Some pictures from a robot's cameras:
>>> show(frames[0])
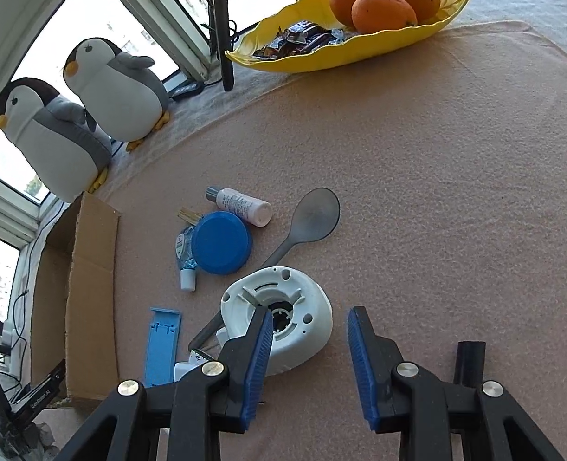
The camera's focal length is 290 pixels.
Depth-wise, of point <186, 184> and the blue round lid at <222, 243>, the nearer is the blue round lid at <222, 243>.
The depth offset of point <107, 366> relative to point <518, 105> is 6.0 cm.
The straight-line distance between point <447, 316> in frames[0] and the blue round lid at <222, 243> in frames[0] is 16.4 cm.
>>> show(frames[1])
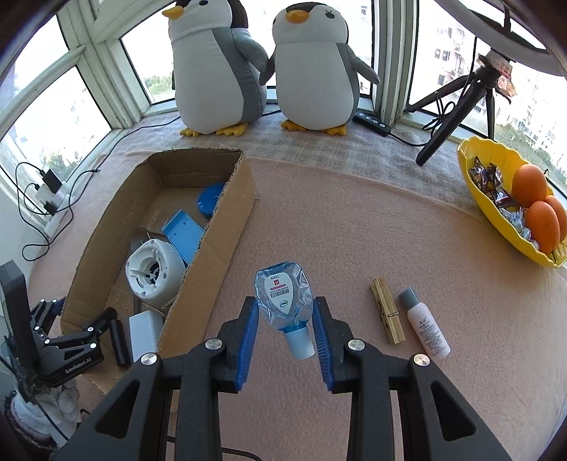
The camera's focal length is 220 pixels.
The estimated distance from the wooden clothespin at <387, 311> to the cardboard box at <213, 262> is 15.0 cm.
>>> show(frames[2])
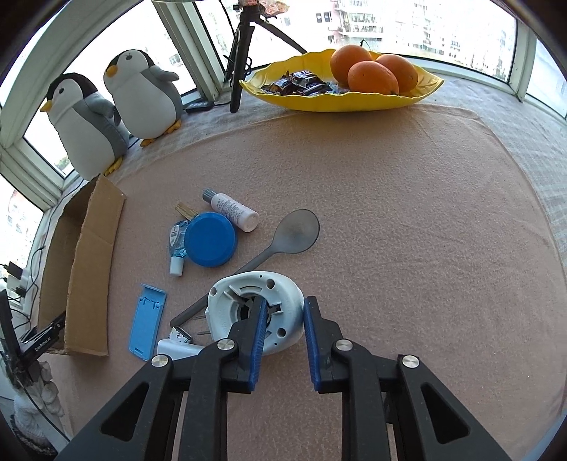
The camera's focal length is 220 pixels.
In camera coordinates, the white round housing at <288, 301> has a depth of 11.1 cm.
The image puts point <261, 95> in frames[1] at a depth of 30.0 cm.
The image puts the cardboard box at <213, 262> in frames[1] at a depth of 17.4 cm.
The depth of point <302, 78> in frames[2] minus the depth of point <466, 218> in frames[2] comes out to 9.8 cm.
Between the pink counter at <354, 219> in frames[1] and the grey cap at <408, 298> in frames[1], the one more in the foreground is the grey cap.
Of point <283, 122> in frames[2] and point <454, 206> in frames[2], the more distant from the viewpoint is point <283, 122> in frames[2].
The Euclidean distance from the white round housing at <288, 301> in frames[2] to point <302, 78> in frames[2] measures 31.2 cm.
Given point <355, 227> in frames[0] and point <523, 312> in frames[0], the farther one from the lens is point <355, 227> in frames[0].
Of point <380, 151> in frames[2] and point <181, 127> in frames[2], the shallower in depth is point <380, 151> in frames[2].
